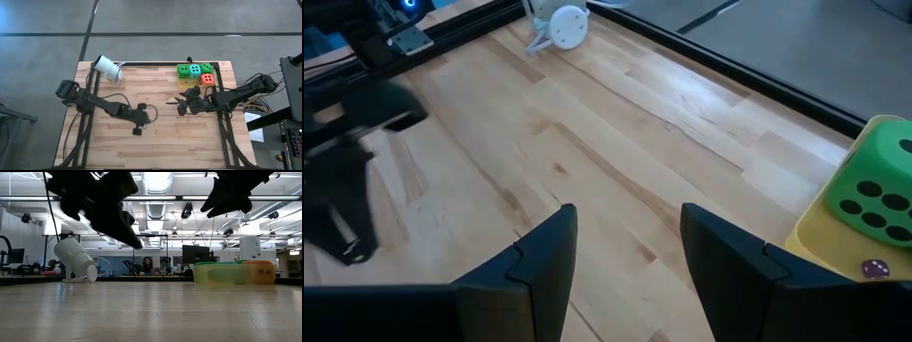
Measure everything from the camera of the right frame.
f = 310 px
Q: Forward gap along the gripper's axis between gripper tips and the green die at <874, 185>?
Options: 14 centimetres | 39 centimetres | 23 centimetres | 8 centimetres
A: 14 centimetres
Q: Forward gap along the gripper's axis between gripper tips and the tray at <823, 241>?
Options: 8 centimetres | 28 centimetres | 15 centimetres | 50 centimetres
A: 15 centimetres
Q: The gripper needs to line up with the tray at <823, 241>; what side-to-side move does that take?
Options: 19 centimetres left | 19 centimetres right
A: 19 centimetres right
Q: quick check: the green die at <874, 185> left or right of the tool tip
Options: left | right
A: right
